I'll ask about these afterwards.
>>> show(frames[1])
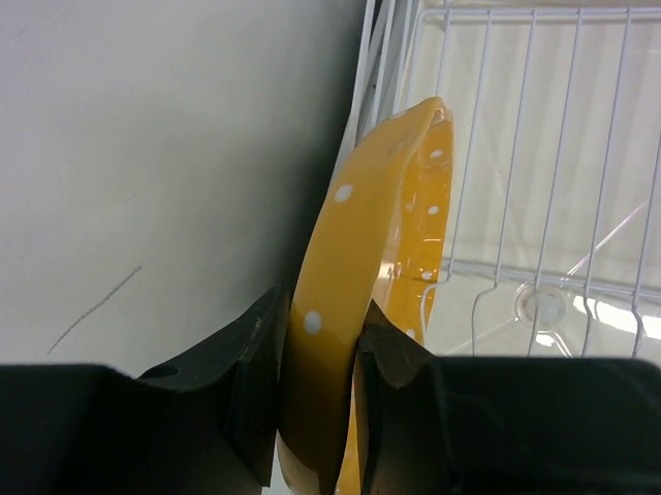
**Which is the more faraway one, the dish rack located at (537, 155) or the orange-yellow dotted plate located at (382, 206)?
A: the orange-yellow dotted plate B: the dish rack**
B

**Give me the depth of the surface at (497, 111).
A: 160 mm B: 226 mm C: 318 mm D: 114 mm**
C

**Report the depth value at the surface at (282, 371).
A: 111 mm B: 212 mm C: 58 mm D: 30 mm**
A

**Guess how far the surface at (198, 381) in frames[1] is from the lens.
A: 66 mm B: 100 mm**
A

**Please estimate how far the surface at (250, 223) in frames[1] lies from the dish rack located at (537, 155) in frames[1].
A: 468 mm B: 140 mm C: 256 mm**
C

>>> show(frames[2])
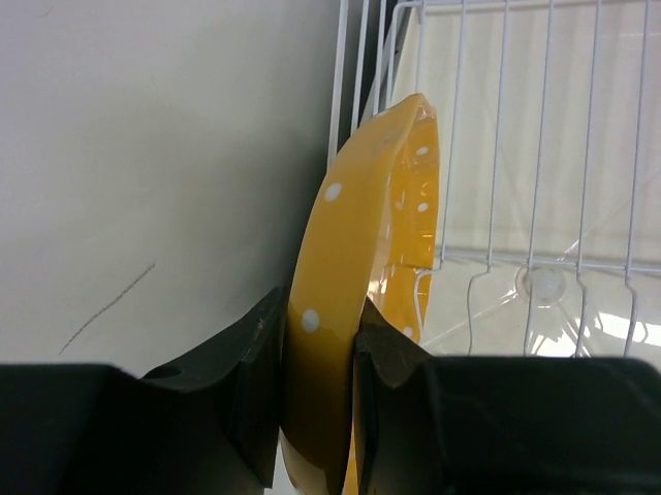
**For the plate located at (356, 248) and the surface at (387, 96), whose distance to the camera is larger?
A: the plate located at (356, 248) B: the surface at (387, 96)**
B

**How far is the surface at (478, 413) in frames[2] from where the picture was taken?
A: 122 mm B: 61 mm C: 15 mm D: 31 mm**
D

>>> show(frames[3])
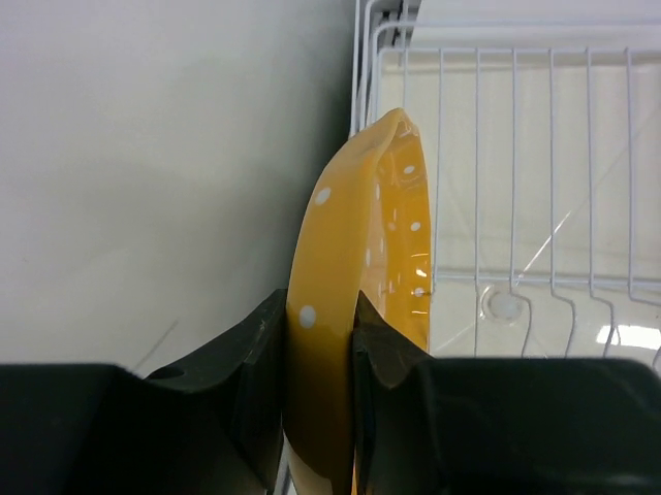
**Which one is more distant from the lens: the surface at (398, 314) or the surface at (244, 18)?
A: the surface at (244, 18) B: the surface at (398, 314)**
A

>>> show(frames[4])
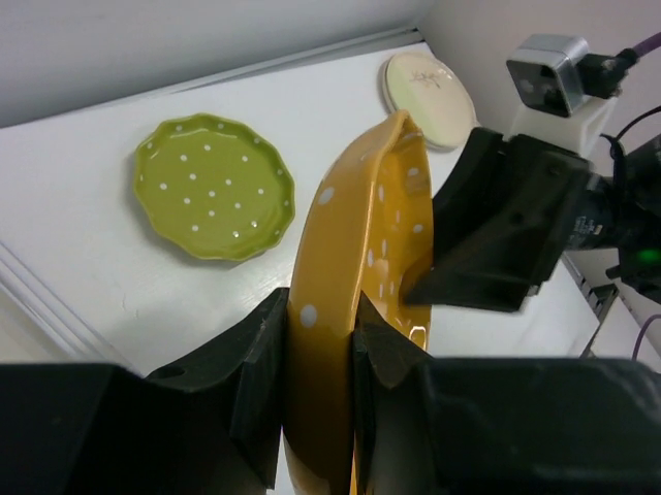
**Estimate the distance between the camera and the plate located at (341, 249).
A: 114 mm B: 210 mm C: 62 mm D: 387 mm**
A

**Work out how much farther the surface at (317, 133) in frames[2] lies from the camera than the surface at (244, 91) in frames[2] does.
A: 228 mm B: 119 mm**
B

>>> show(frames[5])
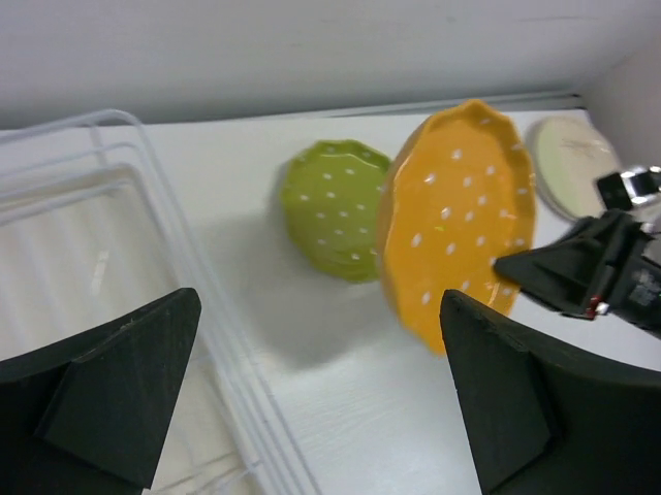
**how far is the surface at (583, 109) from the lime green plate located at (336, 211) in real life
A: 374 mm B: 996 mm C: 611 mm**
C

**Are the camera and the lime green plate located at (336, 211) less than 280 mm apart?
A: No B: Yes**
A

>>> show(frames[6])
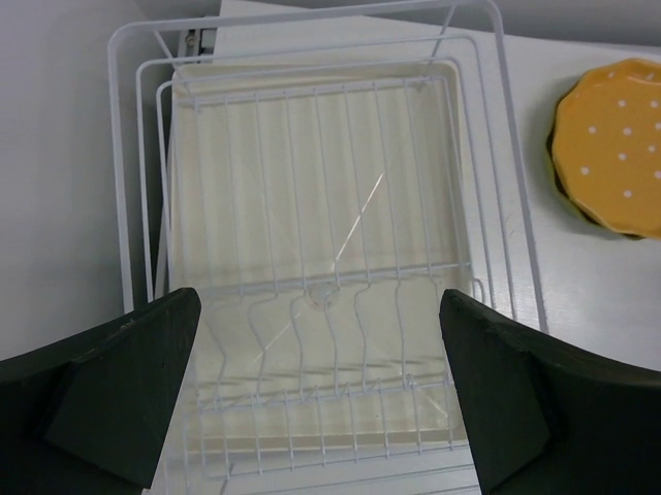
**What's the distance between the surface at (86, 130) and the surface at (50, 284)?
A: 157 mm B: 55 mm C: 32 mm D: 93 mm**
A

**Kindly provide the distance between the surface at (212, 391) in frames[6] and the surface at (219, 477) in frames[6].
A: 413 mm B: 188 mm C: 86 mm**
C

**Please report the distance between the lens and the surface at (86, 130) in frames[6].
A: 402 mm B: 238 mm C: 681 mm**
A

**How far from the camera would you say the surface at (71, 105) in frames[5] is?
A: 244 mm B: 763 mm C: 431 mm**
C

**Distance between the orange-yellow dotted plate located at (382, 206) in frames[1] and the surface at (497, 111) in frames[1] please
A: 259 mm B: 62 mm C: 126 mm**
A

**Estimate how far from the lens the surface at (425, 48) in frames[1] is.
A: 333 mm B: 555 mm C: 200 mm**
A

